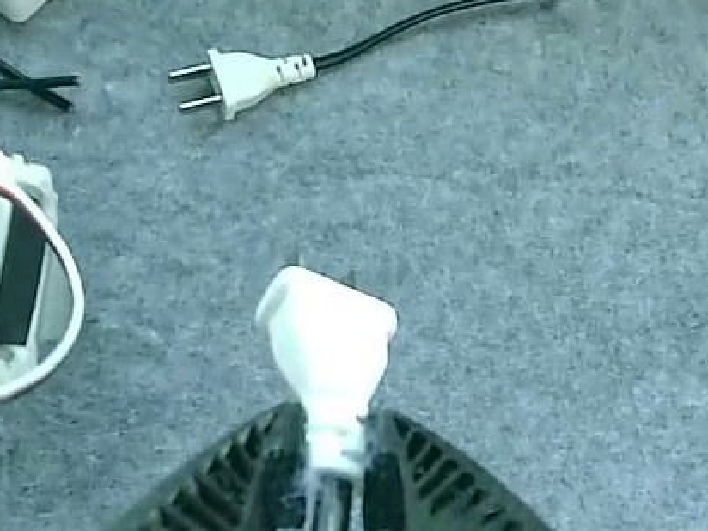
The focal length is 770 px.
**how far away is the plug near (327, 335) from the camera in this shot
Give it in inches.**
5.4 in

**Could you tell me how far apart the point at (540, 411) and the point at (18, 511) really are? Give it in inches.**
7.0 in

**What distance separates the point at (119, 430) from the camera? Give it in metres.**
0.256 m

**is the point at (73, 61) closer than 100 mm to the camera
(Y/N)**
N

